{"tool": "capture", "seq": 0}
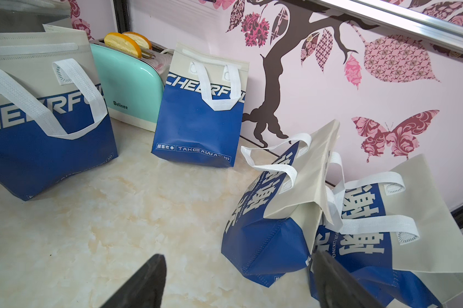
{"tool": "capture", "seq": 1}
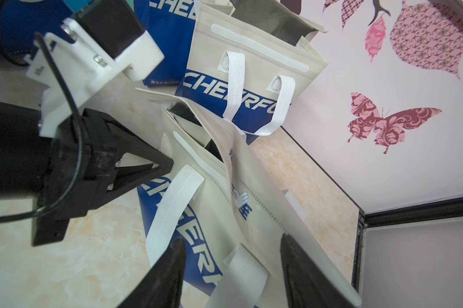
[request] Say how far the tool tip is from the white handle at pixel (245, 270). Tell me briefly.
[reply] approx 39 millimeters
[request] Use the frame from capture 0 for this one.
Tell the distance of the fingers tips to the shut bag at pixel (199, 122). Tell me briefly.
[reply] 375 millimeters in a straight line.
